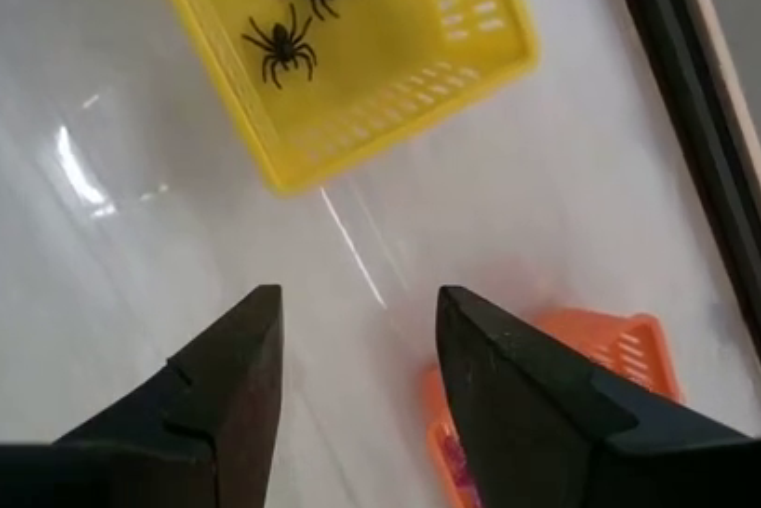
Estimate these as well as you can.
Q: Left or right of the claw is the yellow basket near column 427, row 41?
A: right
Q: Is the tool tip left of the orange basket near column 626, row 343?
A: yep
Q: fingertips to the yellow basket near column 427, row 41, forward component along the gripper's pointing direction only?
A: 0.182 m
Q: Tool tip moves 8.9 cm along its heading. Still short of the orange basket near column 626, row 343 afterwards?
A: yep
